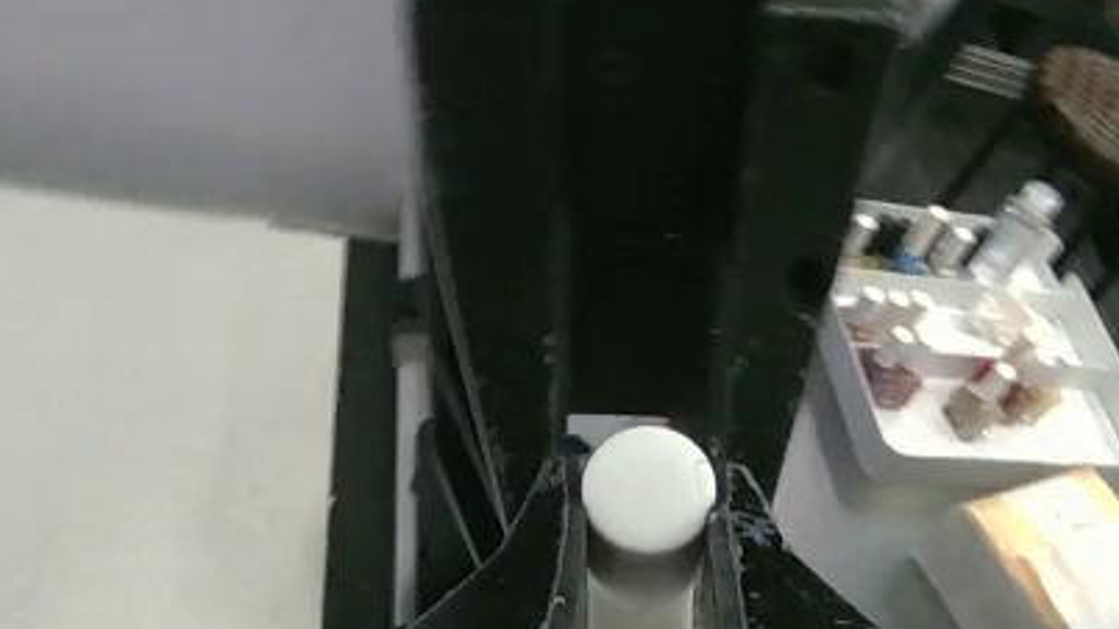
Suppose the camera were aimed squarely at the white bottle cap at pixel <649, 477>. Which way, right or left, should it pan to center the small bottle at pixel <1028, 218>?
Right.

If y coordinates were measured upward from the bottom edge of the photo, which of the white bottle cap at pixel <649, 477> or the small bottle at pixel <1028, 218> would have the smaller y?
The white bottle cap.

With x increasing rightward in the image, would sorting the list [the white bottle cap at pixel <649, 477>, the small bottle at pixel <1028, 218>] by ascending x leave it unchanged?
Yes.

